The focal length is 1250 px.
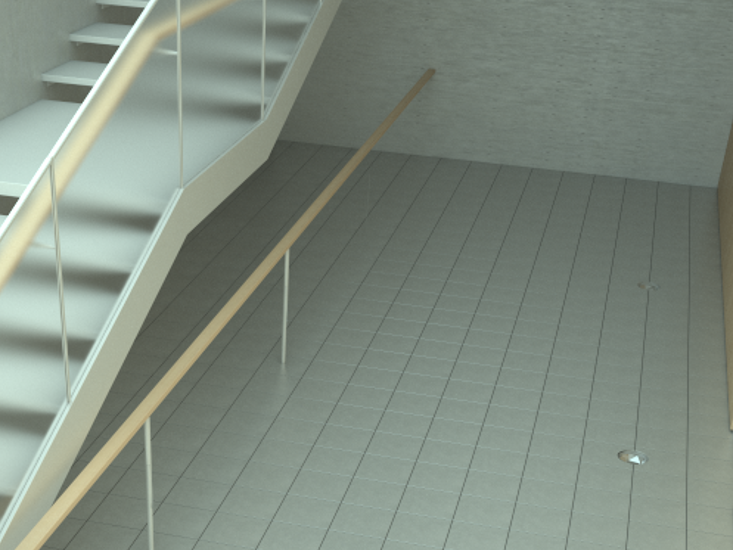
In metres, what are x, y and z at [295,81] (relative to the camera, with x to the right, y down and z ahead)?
(-0.47, -1.19, 8.86)

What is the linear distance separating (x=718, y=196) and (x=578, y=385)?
5.07 m

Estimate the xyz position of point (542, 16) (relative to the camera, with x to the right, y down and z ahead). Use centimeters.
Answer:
(170, -239, 1372)

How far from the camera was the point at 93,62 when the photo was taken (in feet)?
29.9

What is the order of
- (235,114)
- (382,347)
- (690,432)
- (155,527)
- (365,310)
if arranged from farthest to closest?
(365,310), (382,347), (690,432), (235,114), (155,527)

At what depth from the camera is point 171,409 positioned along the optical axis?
8.15m

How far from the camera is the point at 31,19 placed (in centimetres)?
851

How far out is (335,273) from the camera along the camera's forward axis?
1075cm

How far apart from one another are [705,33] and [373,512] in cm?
795

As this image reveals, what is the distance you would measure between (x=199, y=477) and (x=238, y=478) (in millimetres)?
225

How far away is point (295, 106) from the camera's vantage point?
1449 cm

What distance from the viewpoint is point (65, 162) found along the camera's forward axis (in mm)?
5332

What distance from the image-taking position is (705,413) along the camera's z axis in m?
8.60

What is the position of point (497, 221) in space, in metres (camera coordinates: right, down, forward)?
(1.20, -0.44, 12.32)

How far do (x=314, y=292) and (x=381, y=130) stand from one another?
1887 millimetres

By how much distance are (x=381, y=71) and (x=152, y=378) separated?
640 cm

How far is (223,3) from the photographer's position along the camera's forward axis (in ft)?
23.7

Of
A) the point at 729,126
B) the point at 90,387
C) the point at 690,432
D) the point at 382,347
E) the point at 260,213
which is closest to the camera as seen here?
the point at 90,387

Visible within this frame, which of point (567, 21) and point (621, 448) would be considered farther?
point (567, 21)

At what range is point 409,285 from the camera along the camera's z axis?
10588 mm

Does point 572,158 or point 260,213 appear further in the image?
point 572,158

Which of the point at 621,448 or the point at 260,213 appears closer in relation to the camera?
the point at 621,448

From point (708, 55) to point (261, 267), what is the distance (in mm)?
6923
